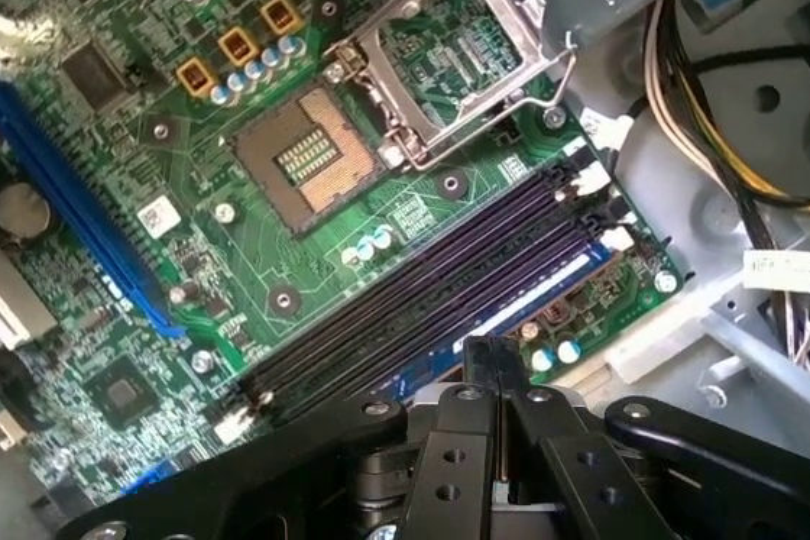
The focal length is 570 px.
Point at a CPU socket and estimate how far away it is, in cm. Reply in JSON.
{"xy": [314, 149], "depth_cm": 20.5}
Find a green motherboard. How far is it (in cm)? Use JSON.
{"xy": [204, 265], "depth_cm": 20.9}
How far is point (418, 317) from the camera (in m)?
0.205
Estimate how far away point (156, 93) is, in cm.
20.4
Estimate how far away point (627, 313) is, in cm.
21.0
